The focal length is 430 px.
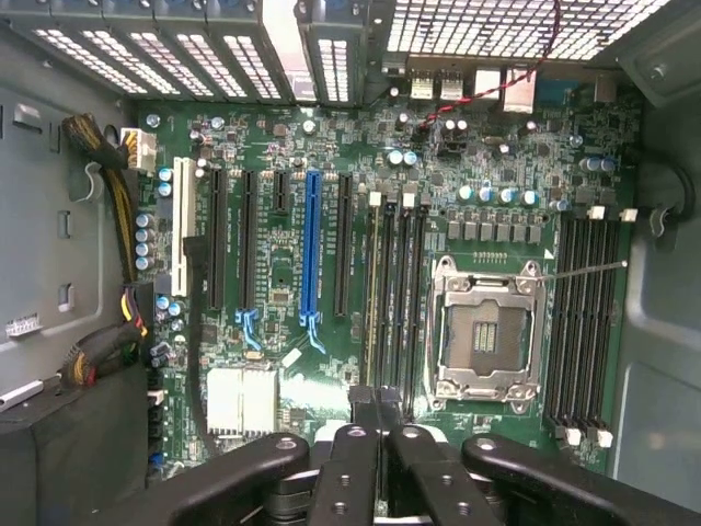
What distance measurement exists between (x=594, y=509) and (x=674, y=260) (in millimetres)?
228

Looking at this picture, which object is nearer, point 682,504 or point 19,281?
point 19,281

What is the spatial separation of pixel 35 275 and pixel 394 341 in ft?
0.663

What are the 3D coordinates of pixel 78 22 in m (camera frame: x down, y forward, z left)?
(-0.099, 0.172, 0.109)

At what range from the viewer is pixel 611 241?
0.277m

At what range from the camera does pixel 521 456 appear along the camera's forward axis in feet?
0.317

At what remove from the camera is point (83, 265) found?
24.1 centimetres

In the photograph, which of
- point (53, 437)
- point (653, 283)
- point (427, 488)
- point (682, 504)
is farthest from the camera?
point (653, 283)

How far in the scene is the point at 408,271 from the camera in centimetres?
28.2

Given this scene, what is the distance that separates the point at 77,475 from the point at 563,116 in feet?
1.106

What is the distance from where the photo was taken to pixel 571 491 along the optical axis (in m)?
0.084

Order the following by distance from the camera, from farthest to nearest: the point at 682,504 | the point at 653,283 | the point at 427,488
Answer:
the point at 653,283 → the point at 682,504 → the point at 427,488

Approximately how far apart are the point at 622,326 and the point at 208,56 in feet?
0.972

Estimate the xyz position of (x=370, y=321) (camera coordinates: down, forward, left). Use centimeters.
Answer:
(3.5, 28.4, -1.4)

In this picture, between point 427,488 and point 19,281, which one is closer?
point 427,488

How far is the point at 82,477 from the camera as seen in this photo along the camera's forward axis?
8.05 inches

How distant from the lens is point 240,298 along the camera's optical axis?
280 millimetres

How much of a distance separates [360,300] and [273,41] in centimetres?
16.1

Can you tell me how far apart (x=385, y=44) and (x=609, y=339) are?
232 millimetres

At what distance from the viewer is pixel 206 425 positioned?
28.8 cm

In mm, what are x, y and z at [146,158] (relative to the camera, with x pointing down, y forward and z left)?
(-67, 263, 124)

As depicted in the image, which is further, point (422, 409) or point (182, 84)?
point (422, 409)

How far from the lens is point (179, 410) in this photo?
292mm
